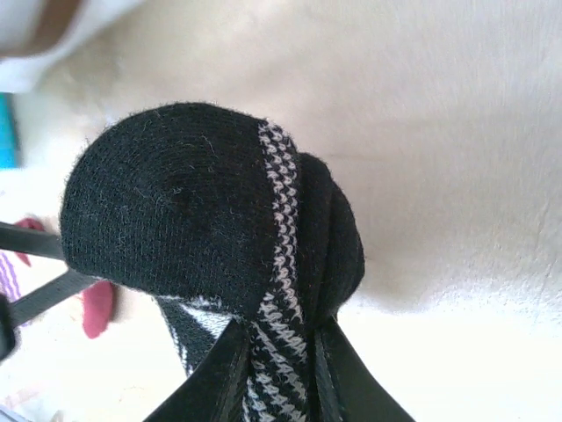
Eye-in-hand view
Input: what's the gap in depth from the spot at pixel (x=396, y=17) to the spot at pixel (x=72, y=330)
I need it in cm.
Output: 21.5
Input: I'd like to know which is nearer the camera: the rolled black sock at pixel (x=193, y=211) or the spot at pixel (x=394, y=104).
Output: rolled black sock at pixel (x=193, y=211)
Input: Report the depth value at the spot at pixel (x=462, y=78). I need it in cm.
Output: 11.9
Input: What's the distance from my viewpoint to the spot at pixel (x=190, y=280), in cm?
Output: 6.7
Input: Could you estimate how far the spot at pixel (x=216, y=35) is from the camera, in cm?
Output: 18.1
